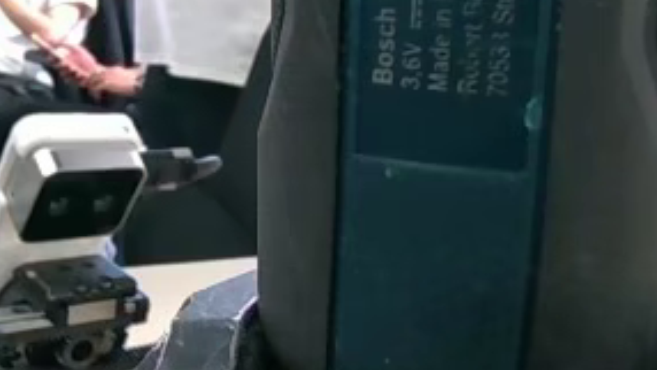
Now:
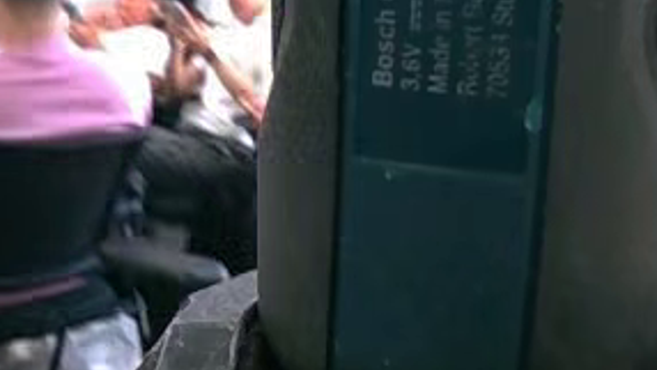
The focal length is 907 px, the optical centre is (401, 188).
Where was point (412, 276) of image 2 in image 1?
on the gripper
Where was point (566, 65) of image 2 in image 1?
on the gripper
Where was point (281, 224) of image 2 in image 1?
on the gripper
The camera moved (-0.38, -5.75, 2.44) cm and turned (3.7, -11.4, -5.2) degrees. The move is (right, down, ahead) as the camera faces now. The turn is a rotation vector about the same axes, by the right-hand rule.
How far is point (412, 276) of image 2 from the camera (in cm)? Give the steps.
Same point in image 1: it moves with the camera, so can't triangulate
Depth ≈ 6.8 cm
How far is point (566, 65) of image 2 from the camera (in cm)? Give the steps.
Same point in image 1: it moves with the camera, so can't triangulate
Depth ≈ 6.2 cm
